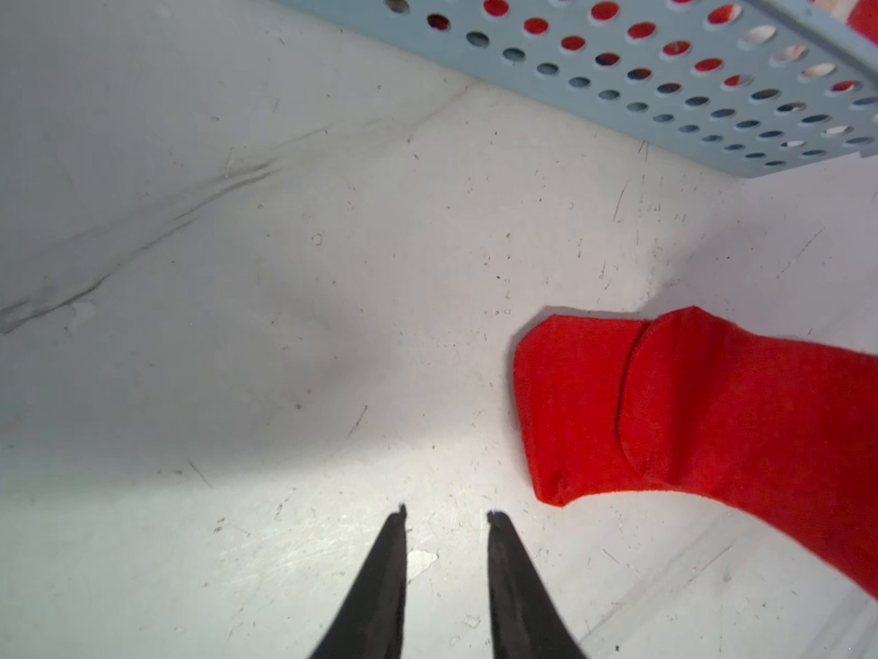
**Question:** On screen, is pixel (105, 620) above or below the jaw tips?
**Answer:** below

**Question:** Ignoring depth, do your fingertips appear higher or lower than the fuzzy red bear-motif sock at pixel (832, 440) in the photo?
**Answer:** lower

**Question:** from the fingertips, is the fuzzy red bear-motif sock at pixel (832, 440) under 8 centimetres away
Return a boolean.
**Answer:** false

